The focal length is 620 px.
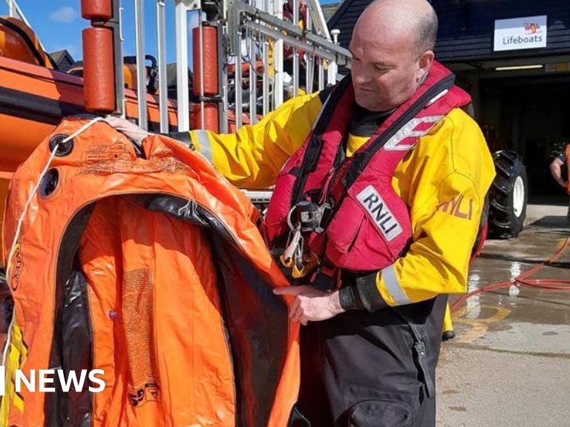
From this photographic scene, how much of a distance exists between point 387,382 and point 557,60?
13215mm

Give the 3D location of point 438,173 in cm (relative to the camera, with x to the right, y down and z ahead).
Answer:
(37, -10, 153)

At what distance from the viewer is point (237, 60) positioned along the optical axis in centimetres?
335

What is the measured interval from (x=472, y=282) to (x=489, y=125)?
44.5 feet

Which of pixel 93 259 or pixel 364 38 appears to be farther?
pixel 93 259

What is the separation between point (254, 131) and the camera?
205cm

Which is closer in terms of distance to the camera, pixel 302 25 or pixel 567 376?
pixel 567 376

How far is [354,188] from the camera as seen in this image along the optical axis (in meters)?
1.57

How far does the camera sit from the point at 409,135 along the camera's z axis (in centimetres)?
159

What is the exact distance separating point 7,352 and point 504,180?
24.0 ft

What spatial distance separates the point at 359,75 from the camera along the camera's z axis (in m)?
1.62

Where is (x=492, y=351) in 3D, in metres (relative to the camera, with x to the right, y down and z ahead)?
(1.29, 0.86, 3.93)

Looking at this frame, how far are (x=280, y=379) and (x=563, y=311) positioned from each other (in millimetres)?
3858

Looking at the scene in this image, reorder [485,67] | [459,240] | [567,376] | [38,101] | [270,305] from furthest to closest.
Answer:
[485,67] > [567,376] > [38,101] > [270,305] > [459,240]

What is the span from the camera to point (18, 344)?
1.82 meters

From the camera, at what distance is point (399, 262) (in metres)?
1.53

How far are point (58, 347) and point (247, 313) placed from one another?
0.61 meters

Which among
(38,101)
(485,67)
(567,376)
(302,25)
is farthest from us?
(485,67)

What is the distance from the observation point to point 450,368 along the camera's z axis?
3.60m

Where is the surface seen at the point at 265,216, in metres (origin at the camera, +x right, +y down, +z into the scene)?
(-0.06, 0.01, 1.89)

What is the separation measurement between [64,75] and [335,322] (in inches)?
78.2

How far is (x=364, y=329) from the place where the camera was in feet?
5.46
